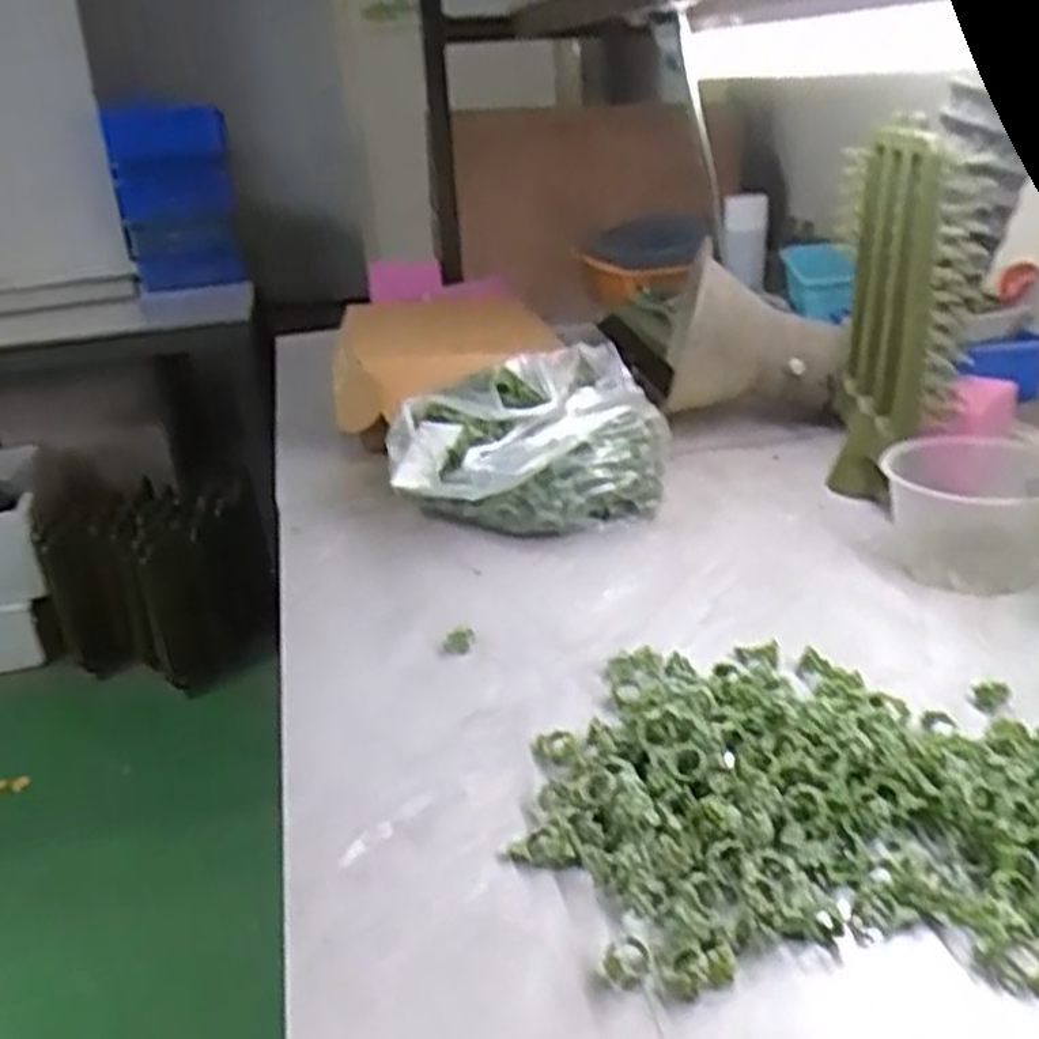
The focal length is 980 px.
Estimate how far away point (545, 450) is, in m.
0.887
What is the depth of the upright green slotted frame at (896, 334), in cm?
91.3
